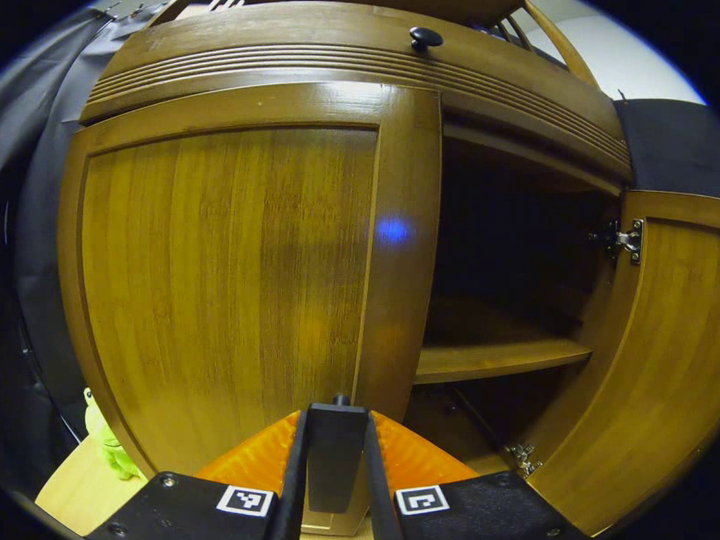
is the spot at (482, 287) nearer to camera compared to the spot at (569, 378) Nope.
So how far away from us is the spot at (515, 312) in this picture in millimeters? 373 mm.
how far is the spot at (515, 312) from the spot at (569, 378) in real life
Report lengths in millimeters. 139 mm.
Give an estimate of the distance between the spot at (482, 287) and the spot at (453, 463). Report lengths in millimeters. 444 mm.
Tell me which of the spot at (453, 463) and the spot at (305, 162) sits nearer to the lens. The spot at (453, 463).
